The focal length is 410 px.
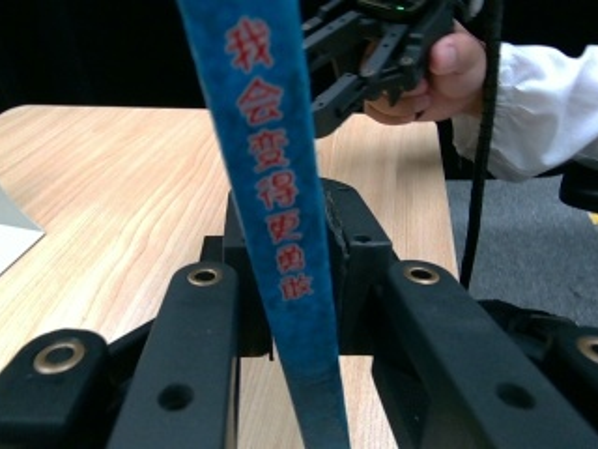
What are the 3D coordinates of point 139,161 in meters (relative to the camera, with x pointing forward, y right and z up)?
(0.428, -0.175, 0.068)

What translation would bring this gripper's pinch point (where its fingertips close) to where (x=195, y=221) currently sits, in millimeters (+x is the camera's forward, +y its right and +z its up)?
(233, -84, -2)

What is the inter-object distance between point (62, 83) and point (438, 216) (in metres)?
1.393

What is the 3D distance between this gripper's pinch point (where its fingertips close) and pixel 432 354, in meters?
0.058

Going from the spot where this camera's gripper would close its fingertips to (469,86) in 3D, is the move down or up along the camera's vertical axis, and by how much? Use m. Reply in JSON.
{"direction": "up", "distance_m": 0.099}

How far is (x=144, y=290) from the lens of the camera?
10.88 inches

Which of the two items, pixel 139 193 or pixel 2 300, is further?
pixel 139 193

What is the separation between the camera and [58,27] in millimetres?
1187

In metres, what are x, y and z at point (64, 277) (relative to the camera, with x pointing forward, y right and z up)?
(0.287, -0.175, -0.040)

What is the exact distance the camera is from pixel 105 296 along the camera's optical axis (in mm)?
272

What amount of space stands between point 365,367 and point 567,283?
1097mm

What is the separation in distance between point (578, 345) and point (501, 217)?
139.3 cm

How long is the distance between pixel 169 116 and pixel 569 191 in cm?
45.1

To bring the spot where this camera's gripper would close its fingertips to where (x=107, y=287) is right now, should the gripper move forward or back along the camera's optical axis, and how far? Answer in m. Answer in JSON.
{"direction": "forward", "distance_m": 0.172}

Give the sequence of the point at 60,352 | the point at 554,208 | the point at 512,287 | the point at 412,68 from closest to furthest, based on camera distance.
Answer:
the point at 60,352 < the point at 412,68 < the point at 512,287 < the point at 554,208

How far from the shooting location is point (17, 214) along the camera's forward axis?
32.1cm

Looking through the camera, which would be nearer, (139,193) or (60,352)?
(60,352)

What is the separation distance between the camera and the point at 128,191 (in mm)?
381

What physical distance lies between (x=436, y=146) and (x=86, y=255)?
1.153ft

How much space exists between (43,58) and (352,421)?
1.509 m

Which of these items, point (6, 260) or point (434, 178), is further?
point (434, 178)

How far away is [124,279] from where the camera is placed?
285 mm

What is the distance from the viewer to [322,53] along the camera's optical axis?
0.288 meters

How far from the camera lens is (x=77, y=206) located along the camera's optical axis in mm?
361

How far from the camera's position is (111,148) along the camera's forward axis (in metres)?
0.455

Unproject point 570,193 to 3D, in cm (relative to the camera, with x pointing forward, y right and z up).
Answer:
(38.5, 24.2, 2.8)

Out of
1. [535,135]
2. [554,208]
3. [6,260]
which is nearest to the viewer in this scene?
[6,260]
